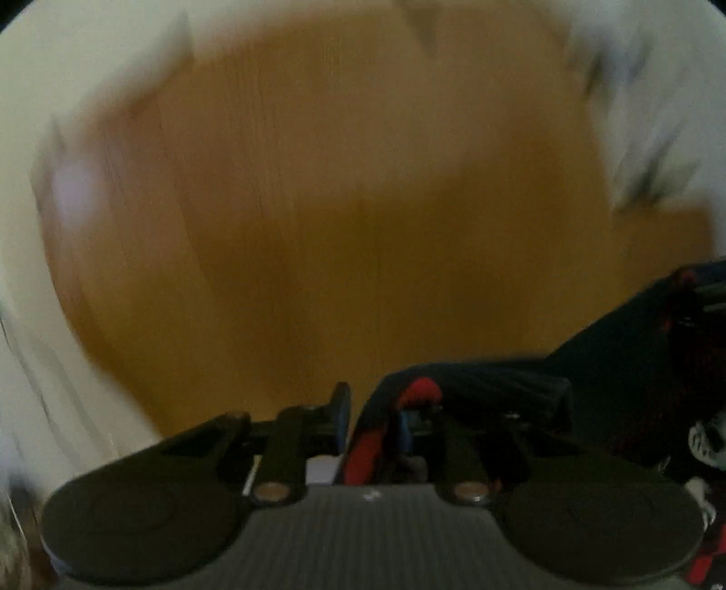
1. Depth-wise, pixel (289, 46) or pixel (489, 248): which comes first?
pixel (289, 46)
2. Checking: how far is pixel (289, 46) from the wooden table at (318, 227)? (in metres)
0.21 metres
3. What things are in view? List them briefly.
Gripper, dark fabric with red parts, brown wooden surface, pale background
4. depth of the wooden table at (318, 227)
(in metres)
0.35 metres
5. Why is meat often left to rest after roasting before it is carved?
Resting helps the meat hold on to its juices when it is cut.
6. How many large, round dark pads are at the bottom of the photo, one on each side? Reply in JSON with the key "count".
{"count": 2}
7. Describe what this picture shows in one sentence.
A black and grey gripper is close to a bunched dark cloth with red parts, with a blurry brown wooden surface behind it.
